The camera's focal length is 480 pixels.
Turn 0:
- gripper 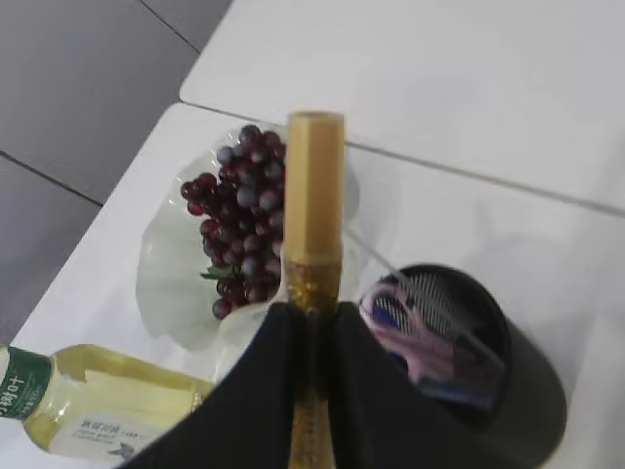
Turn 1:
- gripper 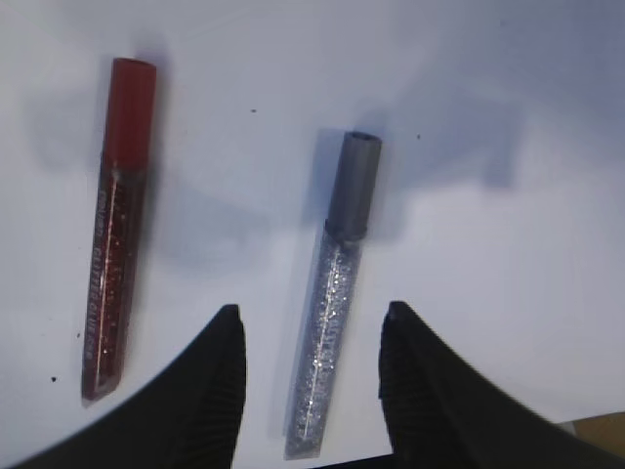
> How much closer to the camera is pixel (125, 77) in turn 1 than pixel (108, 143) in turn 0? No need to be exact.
921 mm.
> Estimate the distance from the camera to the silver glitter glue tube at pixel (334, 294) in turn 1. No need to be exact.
161 mm.
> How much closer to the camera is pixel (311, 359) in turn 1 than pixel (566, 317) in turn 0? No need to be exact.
111 mm.
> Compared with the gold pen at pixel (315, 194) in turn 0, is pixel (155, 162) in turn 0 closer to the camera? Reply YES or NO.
NO.
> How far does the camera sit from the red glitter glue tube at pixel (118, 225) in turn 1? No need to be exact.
159 mm.
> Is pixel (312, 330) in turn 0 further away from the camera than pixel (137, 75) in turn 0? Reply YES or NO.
NO.
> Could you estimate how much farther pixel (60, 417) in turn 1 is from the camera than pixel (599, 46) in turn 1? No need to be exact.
70 mm.
